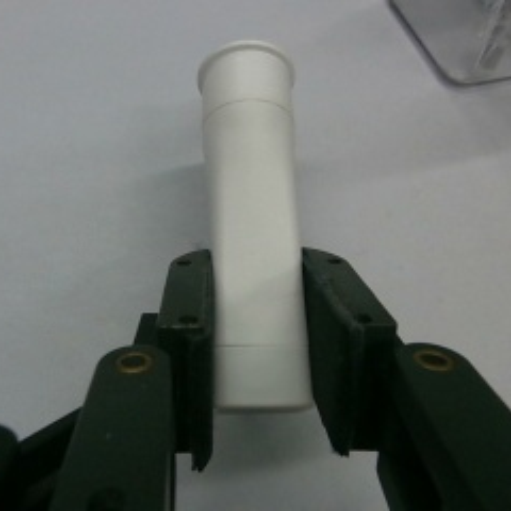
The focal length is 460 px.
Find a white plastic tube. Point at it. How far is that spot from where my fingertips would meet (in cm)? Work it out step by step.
Where the fingertips would meet: at (256, 286), depth ≈ 11.4 cm
White plastic tube: at (254, 213), depth ≈ 8.6 cm
Forward = object depth - fingertip depth = 8.6 - 11.4 = -2.8 cm
Right of the fingertips ≈ -0.3 cm
Down from the fingertips ≈ -1.5 cm
Straight-line distance = sqrt(forward^2 + right^2 + down^2) = sqrt((-2.8)^2 + (-0.3)^2 + (-1.5)^2) = 3.2 cm
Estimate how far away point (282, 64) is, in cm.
10.1
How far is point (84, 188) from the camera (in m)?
0.14
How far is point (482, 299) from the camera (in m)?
0.14
